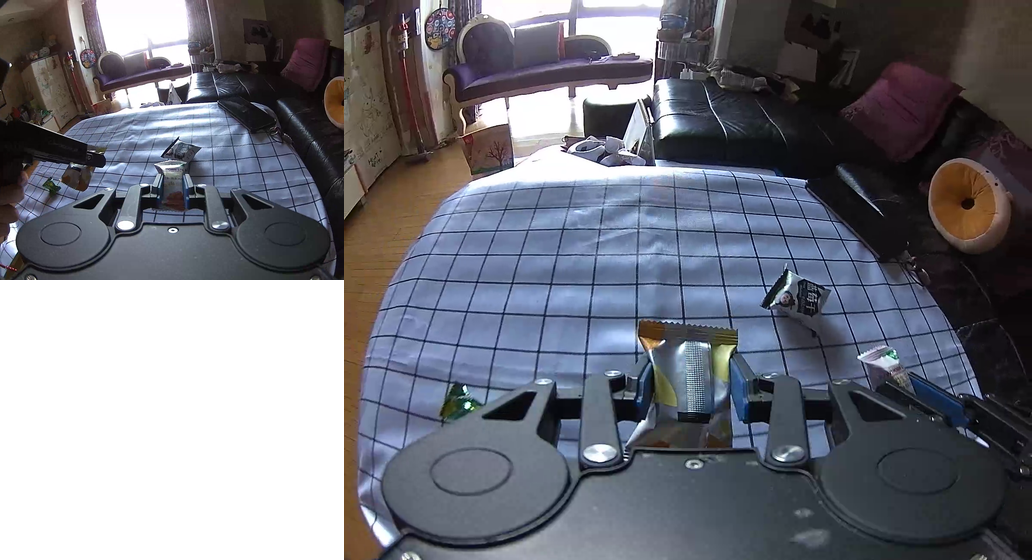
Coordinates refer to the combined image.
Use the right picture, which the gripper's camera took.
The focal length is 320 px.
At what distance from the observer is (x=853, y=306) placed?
32.0 cm

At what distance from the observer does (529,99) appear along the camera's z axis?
2222mm

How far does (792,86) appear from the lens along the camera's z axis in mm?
1611

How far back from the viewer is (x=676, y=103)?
1.41 meters

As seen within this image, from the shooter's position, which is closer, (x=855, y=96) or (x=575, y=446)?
(x=575, y=446)

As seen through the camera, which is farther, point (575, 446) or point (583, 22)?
point (583, 22)

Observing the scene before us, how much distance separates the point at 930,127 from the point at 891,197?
0.71 m

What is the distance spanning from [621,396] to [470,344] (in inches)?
8.90

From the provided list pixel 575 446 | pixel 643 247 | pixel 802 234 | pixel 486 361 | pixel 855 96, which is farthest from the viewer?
pixel 855 96

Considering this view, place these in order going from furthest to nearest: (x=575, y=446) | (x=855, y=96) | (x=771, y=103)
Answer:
(x=855, y=96), (x=771, y=103), (x=575, y=446)

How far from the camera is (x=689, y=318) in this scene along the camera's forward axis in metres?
0.29

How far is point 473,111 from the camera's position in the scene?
191.6cm

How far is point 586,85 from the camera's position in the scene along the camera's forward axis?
6.564 ft

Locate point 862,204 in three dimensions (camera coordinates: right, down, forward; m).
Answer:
(0.248, -0.118, 0.427)

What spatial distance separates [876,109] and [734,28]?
985mm

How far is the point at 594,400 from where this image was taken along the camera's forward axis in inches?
3.21

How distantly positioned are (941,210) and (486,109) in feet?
10.90

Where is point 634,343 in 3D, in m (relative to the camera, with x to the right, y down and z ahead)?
(-0.053, 0.050, 0.264)

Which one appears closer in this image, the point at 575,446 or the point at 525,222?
the point at 575,446

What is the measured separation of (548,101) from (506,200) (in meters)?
2.67

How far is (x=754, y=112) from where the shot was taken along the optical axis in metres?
1.35

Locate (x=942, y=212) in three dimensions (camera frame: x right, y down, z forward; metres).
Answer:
(0.908, -0.262, 0.913)

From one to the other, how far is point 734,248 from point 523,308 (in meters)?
0.23
